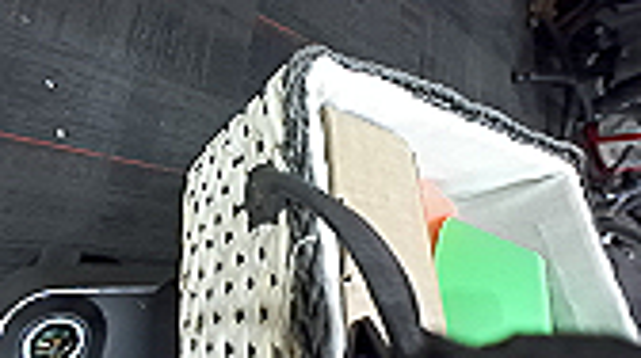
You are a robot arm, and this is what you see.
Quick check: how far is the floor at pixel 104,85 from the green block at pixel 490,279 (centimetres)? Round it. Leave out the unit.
73
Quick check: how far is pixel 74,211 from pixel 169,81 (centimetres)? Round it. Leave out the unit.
32
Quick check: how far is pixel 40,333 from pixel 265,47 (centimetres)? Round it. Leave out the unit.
75
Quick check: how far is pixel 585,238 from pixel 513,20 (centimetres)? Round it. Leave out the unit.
170
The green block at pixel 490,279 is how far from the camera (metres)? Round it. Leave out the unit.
0.32
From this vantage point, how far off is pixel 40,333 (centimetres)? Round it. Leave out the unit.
36
